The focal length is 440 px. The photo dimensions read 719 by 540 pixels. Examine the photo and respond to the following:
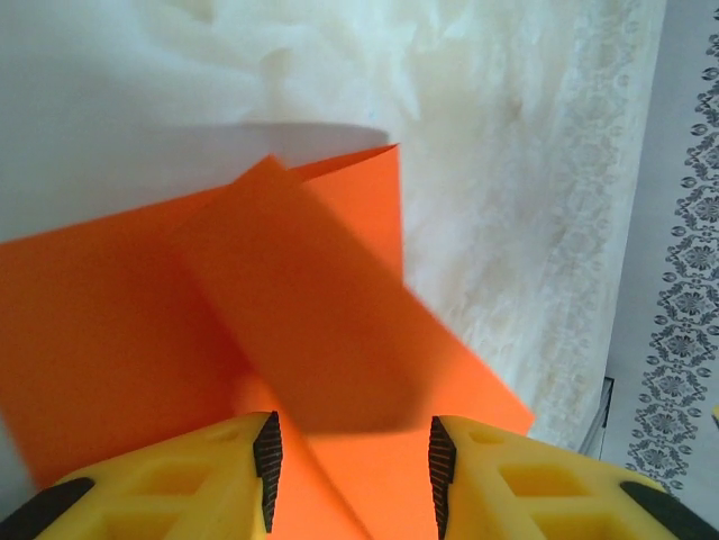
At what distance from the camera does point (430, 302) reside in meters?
0.157

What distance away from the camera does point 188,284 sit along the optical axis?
8.1cm

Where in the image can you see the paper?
[112, 326]

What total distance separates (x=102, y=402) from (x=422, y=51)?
0.118 metres

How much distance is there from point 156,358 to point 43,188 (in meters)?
0.033

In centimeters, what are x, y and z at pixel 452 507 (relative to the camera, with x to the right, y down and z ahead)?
(1.8, 4.3, 8.0)

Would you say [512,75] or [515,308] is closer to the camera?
[512,75]

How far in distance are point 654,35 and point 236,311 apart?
0.508m

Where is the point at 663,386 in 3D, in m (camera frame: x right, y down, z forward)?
(0.422, 0.153, 0.593)

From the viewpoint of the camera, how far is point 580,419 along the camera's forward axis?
46.4 centimetres

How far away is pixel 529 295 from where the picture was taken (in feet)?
0.811

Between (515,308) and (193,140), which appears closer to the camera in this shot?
(193,140)

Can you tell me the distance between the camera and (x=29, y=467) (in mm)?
66

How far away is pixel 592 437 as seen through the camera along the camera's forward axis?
570mm

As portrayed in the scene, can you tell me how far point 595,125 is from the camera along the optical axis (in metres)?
0.301

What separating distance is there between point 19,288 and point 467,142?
139 millimetres

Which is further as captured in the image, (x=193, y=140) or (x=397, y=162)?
(x=397, y=162)

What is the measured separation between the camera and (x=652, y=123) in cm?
52.7
